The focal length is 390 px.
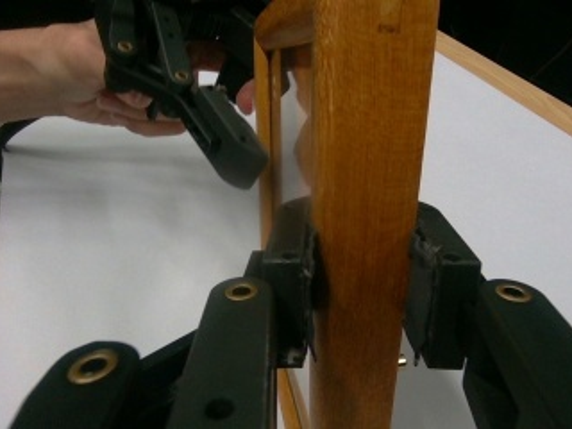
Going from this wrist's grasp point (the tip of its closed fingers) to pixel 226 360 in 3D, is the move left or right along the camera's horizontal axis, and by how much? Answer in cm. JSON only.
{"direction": "left", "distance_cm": 2.6}

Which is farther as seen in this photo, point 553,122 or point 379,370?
point 553,122

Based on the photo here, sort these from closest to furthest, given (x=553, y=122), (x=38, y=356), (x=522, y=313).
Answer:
1. (x=522, y=313)
2. (x=38, y=356)
3. (x=553, y=122)

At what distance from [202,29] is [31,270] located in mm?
193

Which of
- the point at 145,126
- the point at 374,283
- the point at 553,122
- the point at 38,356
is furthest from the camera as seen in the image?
the point at 553,122

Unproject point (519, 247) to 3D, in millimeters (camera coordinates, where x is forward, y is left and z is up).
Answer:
(271, -171, -24)

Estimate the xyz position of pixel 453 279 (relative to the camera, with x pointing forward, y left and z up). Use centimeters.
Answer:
(7.1, -3.2, -1.2)

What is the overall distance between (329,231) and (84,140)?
360 millimetres

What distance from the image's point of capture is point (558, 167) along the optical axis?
33.4 cm

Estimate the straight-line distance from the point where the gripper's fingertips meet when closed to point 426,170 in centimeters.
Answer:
25.0

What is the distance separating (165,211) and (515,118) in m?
0.358

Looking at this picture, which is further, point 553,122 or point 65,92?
point 553,122

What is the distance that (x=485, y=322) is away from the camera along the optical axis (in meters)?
0.064

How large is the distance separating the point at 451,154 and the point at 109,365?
0.349 metres

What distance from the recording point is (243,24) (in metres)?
0.203

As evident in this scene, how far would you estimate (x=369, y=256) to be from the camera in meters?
0.081

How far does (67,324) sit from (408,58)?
0.816ft

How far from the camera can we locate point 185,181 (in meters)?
0.331

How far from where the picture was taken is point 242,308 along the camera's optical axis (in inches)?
2.60

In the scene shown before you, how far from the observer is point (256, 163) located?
147 mm

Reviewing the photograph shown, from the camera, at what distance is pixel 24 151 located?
36.3 centimetres

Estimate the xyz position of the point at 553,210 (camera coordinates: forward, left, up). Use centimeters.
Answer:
(29.6, -21.5, 0.4)

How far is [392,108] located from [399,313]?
4.5 centimetres

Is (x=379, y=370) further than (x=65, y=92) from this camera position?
No

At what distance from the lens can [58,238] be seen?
28.9cm

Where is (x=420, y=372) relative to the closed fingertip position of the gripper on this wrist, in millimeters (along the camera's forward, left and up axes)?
(102, -59, -83)

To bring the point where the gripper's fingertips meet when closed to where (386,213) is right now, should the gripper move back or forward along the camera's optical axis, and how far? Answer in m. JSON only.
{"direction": "back", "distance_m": 0.033}
